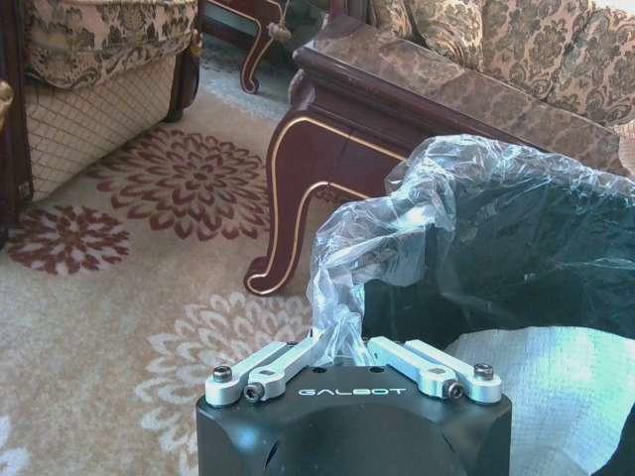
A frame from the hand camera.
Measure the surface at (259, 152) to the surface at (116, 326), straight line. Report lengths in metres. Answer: Straight line: 0.846 m.
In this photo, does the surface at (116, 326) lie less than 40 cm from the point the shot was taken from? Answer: No.
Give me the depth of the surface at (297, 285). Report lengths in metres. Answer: That's 0.905 m.
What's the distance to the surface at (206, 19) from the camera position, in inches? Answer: 89.6 in or so.
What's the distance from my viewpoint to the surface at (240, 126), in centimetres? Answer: Somewhere near 148.4 cm.
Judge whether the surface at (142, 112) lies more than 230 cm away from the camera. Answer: No.
